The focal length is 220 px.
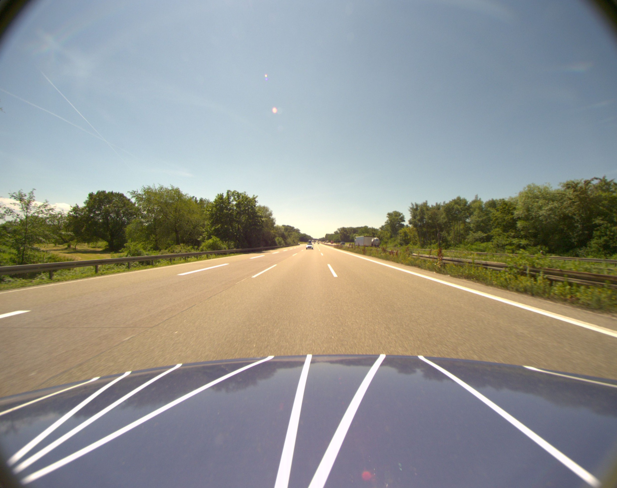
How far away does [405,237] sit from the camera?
240 feet

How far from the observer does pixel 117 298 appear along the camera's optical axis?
22.0 ft

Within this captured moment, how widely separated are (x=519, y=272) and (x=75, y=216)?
314 feet

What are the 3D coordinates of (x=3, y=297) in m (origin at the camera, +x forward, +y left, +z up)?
(7.15, 10.11, -1.66)

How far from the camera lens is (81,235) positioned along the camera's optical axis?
208 ft

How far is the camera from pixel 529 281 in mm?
6649

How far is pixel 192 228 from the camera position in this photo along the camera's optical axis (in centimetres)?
5032

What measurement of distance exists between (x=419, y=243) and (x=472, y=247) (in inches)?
846

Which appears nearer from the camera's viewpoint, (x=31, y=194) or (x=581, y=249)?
(x=31, y=194)

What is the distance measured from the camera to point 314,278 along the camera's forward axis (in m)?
10.1

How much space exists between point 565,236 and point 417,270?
2881 cm

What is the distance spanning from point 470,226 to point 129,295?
55.3 meters

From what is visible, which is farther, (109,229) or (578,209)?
(109,229)

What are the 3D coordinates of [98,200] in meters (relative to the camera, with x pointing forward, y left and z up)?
(66.00, 64.22, 13.96)

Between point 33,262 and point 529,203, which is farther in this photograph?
point 529,203

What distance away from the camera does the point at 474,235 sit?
42.6 m

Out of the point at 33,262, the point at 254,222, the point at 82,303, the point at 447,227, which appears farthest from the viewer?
the point at 447,227

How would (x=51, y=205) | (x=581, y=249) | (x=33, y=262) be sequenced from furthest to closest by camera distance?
(x=581, y=249), (x=51, y=205), (x=33, y=262)

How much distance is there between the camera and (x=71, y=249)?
236 ft

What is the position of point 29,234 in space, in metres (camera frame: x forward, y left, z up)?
(21.20, 27.41, 1.14)

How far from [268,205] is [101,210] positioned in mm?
53943

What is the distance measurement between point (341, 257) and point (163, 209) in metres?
38.7

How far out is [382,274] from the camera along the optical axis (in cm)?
1101
